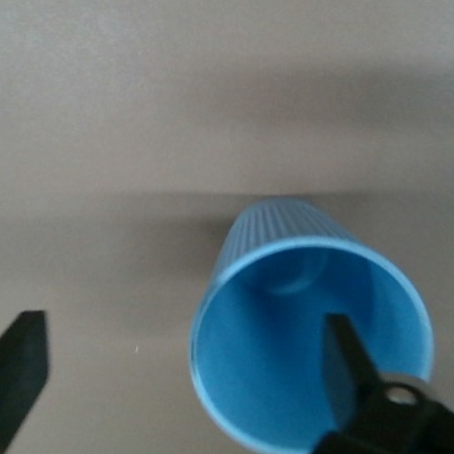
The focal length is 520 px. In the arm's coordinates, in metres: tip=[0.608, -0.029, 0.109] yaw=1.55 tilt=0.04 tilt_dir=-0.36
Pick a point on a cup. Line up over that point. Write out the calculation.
Cup: pixel (290, 267)
Spot straight below the gripper: (185, 339)
Offset right in the picture ≈ 0.048 m
Offset up in the picture ≈ -0.015 m (measured in the arm's xy plane; from this camera angle, the point appears above the landing spot)
Picture right, in the arm's axes = (cos(yaw), sin(yaw)) = (cos(1.55), sin(1.55)) = (0.021, 1.000)
Picture up, in the arm's axes = (-sin(yaw), cos(yaw)) = (-1.000, 0.021)
Move = offset right · picture right + offset up · picture up = 0.048 · (0.021, 1.000) + (-0.015) · (-1.000, 0.021) = (0.016, 0.048) m
Target = tip + move = (0.608, -0.029) + (0.016, 0.048) = (0.624, 0.019) m
Length of the move = √(0.016² + 0.048²) = 0.051 m
Lined up before the move (within 0.02 m)? 0.051 ≥ 0.02, so no
